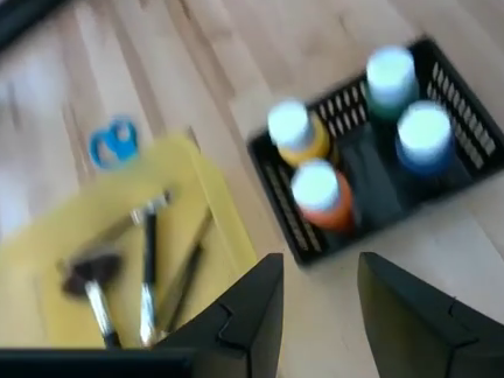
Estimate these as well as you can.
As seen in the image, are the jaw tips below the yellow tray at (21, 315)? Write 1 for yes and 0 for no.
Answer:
0.
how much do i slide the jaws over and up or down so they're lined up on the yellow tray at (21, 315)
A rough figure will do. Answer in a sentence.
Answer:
To point right at the yellow tray, I need to shift 27 cm to the left and 18 cm down.
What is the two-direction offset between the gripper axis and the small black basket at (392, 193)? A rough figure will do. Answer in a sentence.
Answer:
The alignment correction needed for the small black basket at (392, 193) in the tool frame is 7 cm to the right and 4 cm down.
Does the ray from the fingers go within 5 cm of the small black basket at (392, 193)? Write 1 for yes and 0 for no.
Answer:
0
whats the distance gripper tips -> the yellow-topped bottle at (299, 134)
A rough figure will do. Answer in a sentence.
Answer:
The gap between the jaw tips and the yellow-topped bottle at (299, 134) is about 13 cm.
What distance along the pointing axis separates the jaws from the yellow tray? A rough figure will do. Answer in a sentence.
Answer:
The axial distance from the jaws to the yellow tray is 21 cm.
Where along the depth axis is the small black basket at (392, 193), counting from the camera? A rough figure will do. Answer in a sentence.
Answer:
Seen from the camera, the small black basket at (392, 193) lies at a depth of 30 cm.
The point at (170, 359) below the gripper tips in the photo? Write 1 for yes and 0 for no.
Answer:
1.
